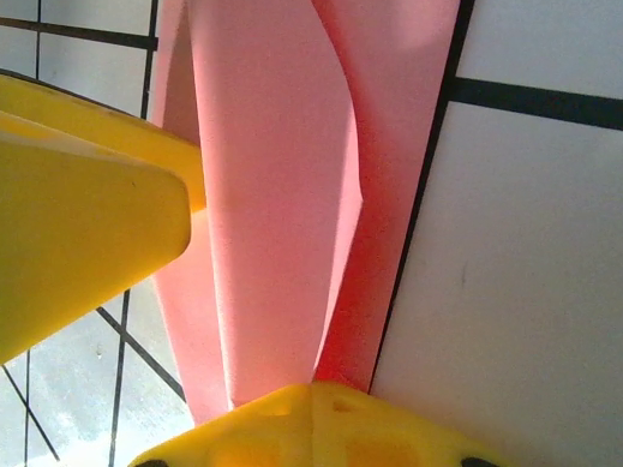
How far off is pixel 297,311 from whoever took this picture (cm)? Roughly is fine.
10 cm.
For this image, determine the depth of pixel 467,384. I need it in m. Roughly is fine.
Close to 0.08 m.
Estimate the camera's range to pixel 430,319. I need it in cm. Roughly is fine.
9 cm from the camera.
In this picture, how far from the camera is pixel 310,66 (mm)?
Approximately 93 mm.
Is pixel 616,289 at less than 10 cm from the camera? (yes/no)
Yes.
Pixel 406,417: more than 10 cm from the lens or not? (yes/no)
No.
